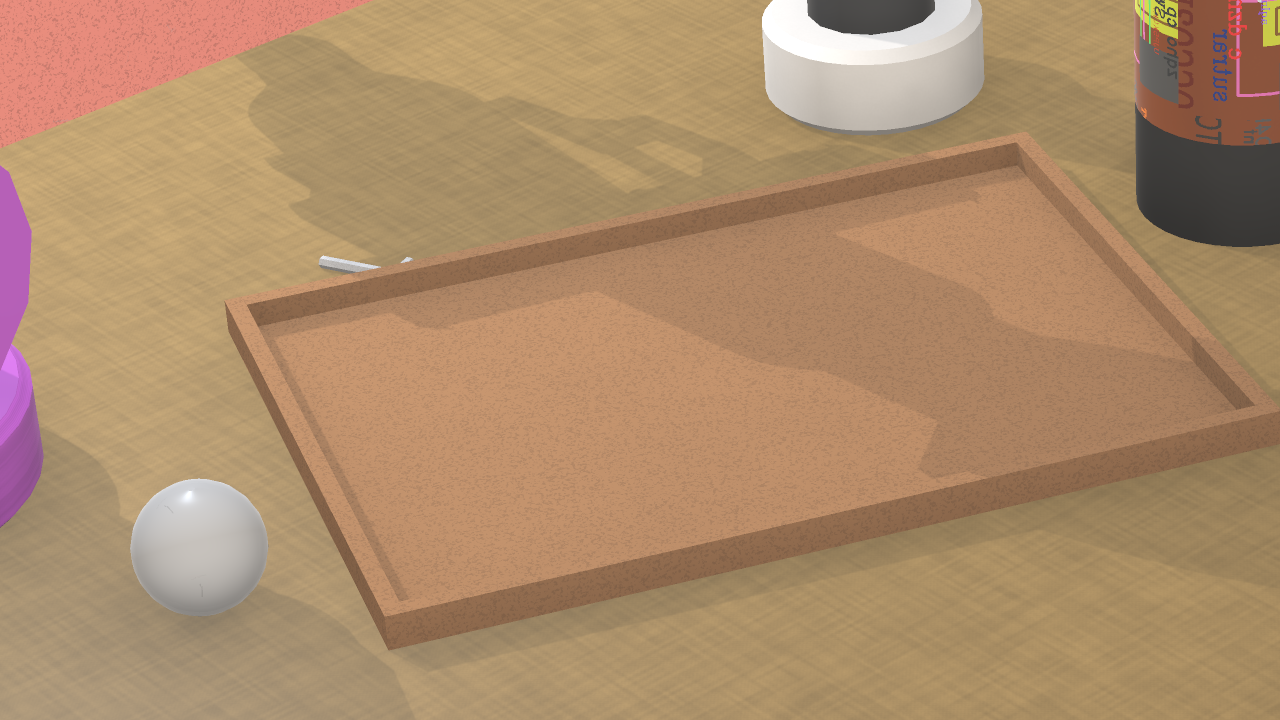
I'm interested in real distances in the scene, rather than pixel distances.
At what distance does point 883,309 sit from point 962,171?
100mm

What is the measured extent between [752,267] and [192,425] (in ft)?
0.682

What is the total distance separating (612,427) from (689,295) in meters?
0.091

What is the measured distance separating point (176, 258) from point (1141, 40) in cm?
35.4

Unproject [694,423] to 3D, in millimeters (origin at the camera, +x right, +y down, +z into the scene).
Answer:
(18, 21, 1447)

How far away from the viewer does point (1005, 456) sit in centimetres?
141.6

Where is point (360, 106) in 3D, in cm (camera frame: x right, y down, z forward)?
(-10.7, -9.7, 167.6)

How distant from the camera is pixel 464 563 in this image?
4.535ft

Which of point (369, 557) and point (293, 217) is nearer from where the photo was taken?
point (369, 557)

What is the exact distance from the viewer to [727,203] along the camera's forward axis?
1.561 m

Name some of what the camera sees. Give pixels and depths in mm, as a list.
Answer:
- ball (199, 547): 1345 mm

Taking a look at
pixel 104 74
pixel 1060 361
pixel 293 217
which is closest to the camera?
pixel 1060 361

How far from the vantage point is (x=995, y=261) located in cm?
153.0

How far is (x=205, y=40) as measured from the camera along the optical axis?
2132mm

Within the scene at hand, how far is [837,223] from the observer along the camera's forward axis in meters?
1.562

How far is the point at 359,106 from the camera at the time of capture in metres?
1.676

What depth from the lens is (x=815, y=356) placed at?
4.857 feet

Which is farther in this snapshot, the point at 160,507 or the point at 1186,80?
the point at 1186,80
